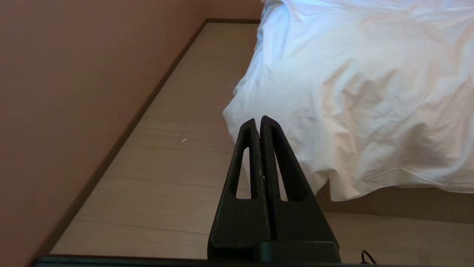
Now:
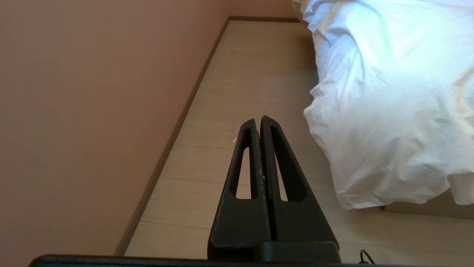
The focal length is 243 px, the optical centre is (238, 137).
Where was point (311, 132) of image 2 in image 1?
[229, 132]
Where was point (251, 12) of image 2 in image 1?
[228, 14]
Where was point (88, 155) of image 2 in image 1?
out of view
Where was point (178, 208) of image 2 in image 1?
[113, 207]
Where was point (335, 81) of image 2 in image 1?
[245, 81]
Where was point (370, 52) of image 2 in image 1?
[269, 52]
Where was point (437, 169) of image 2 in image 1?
[308, 166]
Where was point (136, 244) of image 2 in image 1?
[67, 243]
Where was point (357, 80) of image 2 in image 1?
[256, 80]
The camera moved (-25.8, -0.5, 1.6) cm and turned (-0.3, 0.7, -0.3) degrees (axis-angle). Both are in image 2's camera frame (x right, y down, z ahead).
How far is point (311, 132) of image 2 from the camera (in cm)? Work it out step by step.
Same point in image 1: (229, 132)
Lens distortion: small
Without the rotation = (229, 132) rotated by (0.3, -0.7, 0.3) degrees = (226, 131)
Disparity in x = 226 - 311 = -85 px
Pixels from centre = 226 - 238 = -12 px
Depth = (focal length * move right - pixels from centre * move ahead) / disparity = (243 * (-25.8) - (-12) * 1.6) / (-85) = (-6269.4 - (-19.2)) / (-85) = -6250.2 / (-85) = 73.5 cm
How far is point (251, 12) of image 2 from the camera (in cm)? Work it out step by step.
Same point in image 1: (228, 14)
Lens distortion: small
Without the rotation = (228, 14) rotated by (0.3, -0.7, 0.3) degrees = (226, 12)
Disparity in x = 226 - 251 = -25 px
Pixels from centre = 226 - 238 = -12 px
Depth = (focal length * move right - pixels from centre * move ahead) / disparity = (243 * (-25.8) - (-12) * 1.6) / (-25) = (-6269.4 - (-19.2)) / (-25) = -6250.2 / (-25) = 250.0 cm
